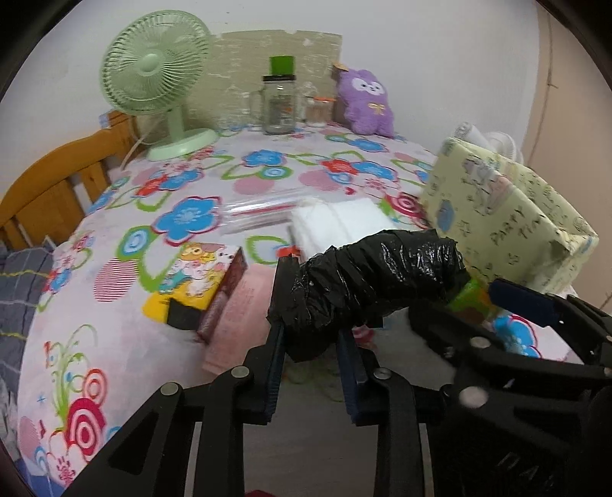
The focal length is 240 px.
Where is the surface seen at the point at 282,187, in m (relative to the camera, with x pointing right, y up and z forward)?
(-0.032, 0.099, 0.279)

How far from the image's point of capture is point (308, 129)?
0.501 meters

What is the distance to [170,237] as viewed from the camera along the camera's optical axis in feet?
0.687

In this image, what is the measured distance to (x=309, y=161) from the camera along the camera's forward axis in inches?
13.48

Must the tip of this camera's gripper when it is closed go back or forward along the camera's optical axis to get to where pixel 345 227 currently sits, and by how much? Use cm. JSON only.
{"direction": "forward", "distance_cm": 5.2}

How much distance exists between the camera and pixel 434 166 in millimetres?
207

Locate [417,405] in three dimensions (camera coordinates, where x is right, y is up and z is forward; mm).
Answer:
(35, -45, 60)

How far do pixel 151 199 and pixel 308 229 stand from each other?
0.244 m

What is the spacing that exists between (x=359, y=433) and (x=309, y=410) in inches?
1.24

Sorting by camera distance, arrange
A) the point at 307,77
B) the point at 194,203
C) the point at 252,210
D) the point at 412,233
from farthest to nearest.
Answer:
1. the point at 307,77
2. the point at 194,203
3. the point at 252,210
4. the point at 412,233

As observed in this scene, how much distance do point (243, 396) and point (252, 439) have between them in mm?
60

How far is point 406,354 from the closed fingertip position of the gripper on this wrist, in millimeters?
68

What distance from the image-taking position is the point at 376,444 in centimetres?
9.8

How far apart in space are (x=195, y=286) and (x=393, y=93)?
2.492 ft

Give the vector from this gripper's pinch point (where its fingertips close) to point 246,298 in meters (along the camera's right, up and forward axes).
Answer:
(-0.041, 0.014, 0.022)

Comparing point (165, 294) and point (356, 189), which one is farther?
point (356, 189)

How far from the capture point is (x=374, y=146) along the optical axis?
42.7cm

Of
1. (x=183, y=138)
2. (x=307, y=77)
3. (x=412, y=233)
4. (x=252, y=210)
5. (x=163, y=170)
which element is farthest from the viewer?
(x=307, y=77)

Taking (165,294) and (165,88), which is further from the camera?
(165,88)

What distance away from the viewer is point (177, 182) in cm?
29.7

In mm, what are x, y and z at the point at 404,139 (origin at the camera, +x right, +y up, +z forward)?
(248, 333, 513)

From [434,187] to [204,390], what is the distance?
0.846 ft

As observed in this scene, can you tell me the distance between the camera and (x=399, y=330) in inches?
5.91

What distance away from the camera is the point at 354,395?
0.068 m

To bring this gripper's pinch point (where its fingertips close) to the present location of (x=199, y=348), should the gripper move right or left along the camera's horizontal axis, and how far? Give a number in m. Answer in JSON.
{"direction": "left", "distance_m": 0.070}

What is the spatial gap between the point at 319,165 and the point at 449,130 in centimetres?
71.9

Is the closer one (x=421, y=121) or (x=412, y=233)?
(x=412, y=233)
